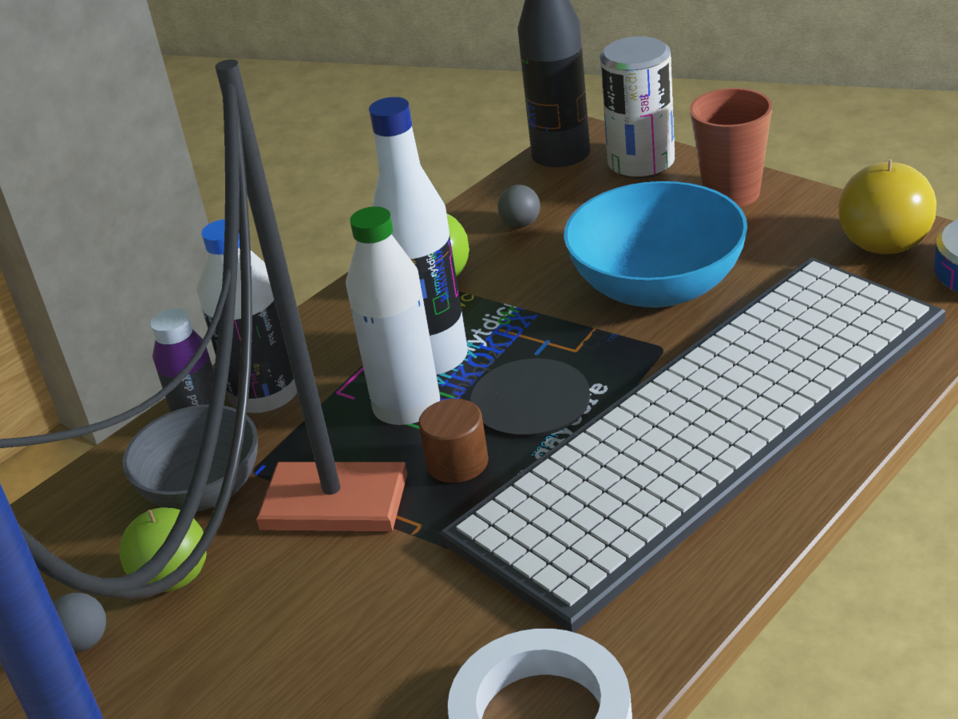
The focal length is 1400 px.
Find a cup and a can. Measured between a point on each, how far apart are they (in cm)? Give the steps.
Cup: pixel (732, 144), depth ≈ 125.5 cm
Can: pixel (638, 106), depth ≈ 131.5 cm
Offset across the image ≈ 9.0 cm
Depth offset = 131.5 - 125.5 = 6.0 cm
Distance = √(offset across the image² + depth offset²) = √(9.0² + 6.0²) = 10.8 cm
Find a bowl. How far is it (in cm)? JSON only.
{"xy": [176, 454], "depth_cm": 109.3}
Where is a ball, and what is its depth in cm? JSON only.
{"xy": [81, 619], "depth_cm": 93.6}
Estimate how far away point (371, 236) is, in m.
1.018
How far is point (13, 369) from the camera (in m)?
2.586
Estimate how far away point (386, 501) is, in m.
1.019
